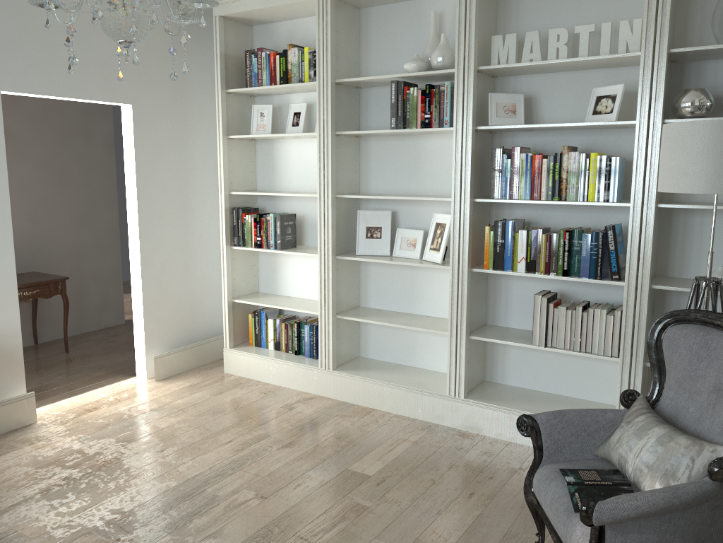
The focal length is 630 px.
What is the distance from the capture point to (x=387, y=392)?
4059 millimetres

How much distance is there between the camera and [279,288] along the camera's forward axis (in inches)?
195

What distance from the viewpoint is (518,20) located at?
367cm

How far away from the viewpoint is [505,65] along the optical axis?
3.42 meters

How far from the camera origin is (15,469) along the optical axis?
3.28 metres

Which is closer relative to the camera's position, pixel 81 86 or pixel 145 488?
pixel 145 488

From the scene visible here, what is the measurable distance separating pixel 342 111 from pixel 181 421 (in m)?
2.25

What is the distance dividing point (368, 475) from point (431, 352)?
1.25 metres

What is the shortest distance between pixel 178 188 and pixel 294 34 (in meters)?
1.44

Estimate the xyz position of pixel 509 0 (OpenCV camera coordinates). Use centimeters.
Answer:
(87, -159, 369)

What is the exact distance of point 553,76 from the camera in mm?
3609

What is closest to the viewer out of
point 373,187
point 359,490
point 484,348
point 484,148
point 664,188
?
point 664,188

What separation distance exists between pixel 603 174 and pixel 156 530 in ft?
9.04

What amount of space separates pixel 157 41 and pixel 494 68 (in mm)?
2499

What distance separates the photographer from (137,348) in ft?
15.5

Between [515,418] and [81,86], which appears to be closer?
[515,418]

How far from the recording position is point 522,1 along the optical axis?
12.0ft

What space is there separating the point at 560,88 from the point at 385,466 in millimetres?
2334

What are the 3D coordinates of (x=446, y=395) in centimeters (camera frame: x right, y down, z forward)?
(52, 76, 383)

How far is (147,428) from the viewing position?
150 inches

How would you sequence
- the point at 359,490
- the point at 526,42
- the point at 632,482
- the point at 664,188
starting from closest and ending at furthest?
the point at 632,482, the point at 664,188, the point at 359,490, the point at 526,42

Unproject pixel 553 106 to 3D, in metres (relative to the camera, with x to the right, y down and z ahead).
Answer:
(1.12, -0.96, 3.63)

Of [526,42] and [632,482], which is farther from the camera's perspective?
[526,42]
